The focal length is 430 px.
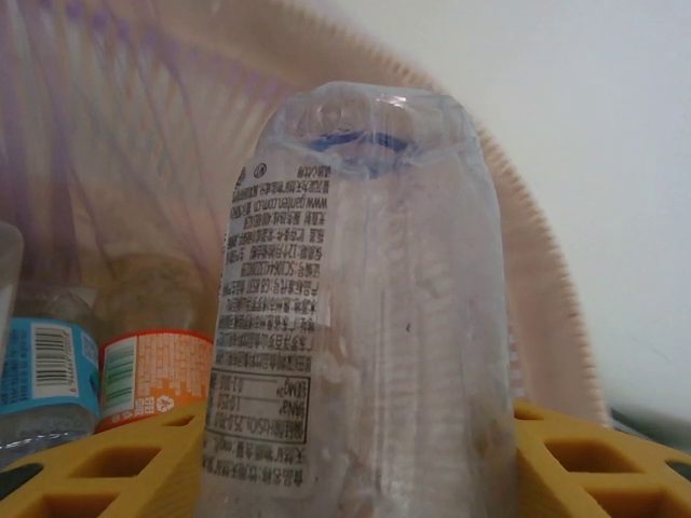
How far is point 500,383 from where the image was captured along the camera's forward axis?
0.225ft

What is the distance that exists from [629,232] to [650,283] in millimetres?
82

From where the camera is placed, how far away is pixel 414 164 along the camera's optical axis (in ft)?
0.245

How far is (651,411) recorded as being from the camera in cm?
64.2

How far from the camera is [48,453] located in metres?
0.068

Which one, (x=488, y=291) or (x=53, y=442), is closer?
(x=488, y=291)

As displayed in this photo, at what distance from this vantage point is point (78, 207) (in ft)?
0.572

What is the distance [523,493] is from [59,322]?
0.564 ft

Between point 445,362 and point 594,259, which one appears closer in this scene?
point 445,362

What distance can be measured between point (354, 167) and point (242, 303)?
2.9cm

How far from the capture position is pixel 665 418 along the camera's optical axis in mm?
648

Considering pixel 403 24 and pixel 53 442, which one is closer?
pixel 53 442

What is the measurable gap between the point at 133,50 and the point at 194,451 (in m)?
0.106

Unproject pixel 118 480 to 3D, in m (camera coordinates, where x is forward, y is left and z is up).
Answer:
(0.060, 0.032, -0.032)

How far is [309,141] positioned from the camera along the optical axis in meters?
0.074

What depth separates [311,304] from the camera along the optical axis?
0.216 ft

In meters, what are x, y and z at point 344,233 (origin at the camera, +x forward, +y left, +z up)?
(0.069, -0.001, 0.004)

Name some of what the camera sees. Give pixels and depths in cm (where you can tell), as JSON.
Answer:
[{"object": "clear plastic bottle", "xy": [356, 313]}, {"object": "bin", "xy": [540, 270], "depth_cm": 14.1}]
